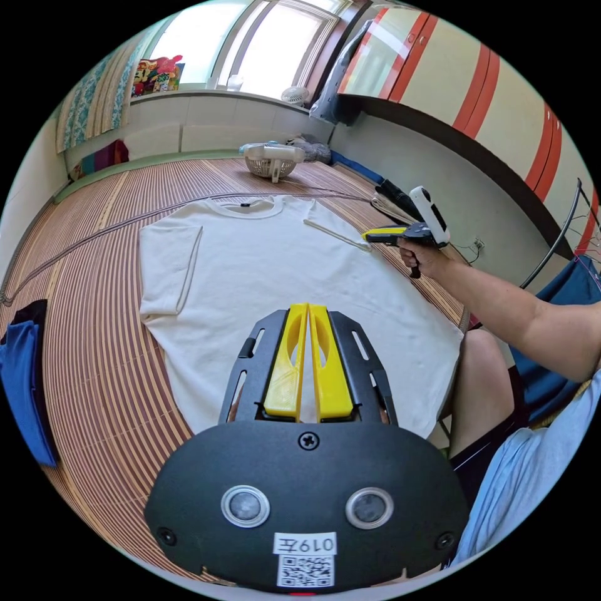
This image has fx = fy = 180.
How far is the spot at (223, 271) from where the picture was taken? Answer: 12.9 inches
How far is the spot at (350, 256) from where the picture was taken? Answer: 20.2 inches
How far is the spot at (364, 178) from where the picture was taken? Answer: 58.5 inches
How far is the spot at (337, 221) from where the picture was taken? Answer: 24.0 inches
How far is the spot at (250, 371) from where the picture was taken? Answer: 3.0 inches
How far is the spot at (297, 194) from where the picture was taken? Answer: 29.5 inches
